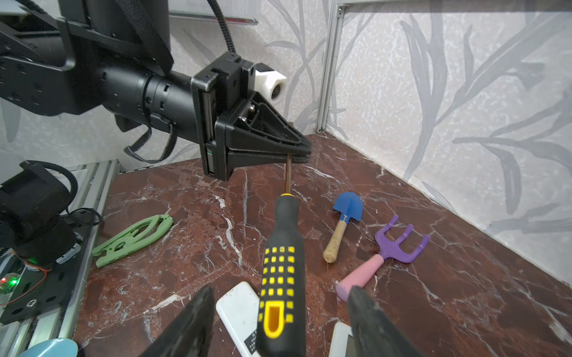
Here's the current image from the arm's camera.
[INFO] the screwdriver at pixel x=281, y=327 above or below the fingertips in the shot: below
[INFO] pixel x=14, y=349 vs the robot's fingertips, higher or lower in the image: lower
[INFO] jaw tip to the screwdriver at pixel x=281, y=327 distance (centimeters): 1.9
